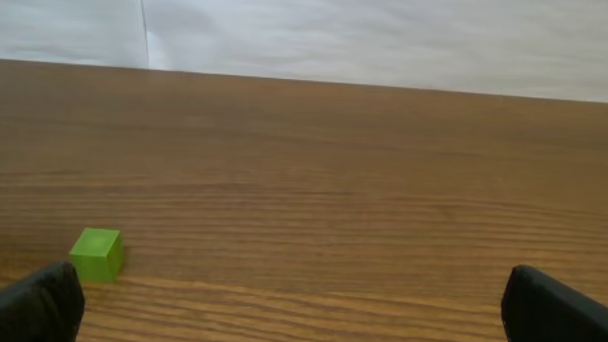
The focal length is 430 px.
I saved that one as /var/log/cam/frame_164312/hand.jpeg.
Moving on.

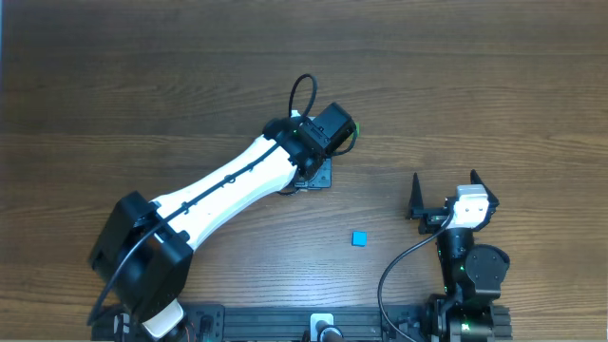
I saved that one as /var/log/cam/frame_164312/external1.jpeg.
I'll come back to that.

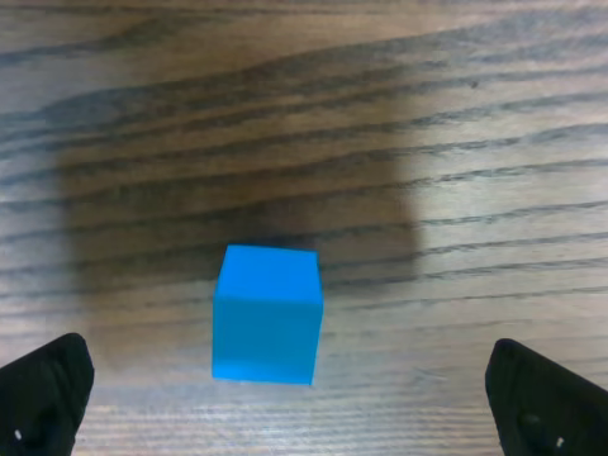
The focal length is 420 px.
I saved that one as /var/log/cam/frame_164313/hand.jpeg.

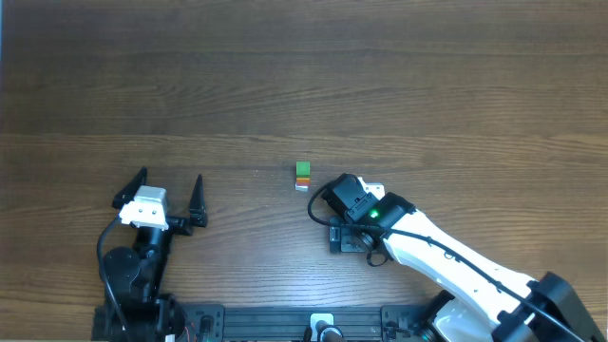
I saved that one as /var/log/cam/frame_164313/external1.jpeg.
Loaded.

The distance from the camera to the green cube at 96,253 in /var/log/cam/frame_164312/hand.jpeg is 301 millimetres.
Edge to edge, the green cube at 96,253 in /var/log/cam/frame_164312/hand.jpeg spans 35 millimetres.
